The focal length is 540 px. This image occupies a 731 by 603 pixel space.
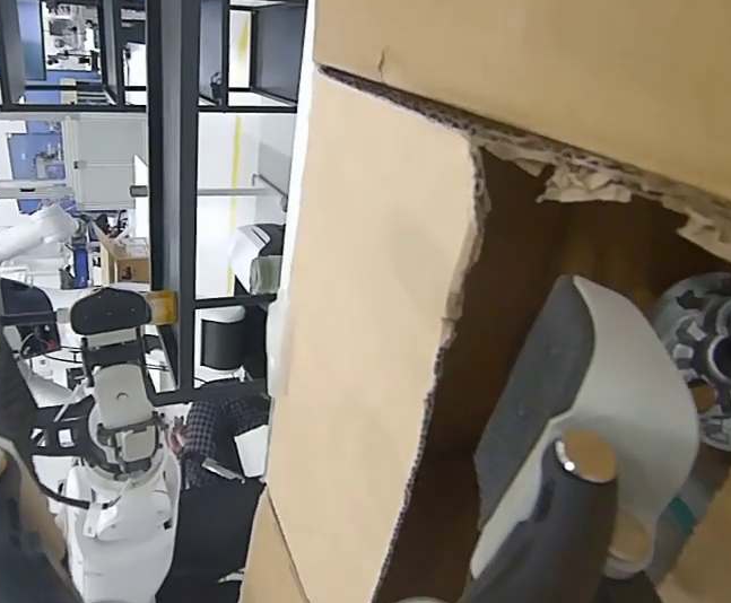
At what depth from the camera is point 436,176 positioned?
148 mm

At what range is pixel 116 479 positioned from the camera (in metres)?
0.45

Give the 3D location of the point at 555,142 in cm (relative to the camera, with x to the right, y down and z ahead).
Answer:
(3.7, -3.0, 11.3)

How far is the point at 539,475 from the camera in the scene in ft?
0.27

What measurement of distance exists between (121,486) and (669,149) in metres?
0.50

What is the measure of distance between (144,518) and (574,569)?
0.54 metres

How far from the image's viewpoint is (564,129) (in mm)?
107

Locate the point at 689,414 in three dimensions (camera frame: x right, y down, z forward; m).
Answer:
(0.046, 0.017, 0.086)

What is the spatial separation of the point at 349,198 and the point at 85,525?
1.542 feet

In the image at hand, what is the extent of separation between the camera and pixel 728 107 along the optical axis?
8.1 cm

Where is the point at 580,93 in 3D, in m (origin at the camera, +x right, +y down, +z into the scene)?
(0.038, -0.036, 0.101)

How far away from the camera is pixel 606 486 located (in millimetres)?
80

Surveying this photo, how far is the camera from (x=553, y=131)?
0.11 metres

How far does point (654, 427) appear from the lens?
8.6 centimetres

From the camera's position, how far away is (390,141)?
0.546 feet
